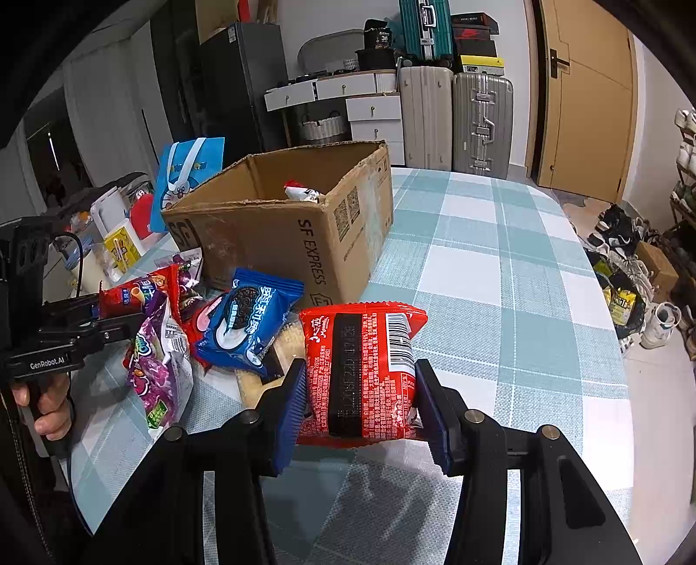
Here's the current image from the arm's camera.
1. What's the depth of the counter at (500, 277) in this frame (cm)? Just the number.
25.3
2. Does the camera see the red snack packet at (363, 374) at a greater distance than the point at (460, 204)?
No
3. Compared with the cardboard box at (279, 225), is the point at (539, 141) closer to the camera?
No
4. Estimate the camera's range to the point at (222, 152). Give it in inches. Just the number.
21.9
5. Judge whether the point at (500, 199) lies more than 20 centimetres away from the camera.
Yes
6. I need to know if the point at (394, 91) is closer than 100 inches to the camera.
Yes
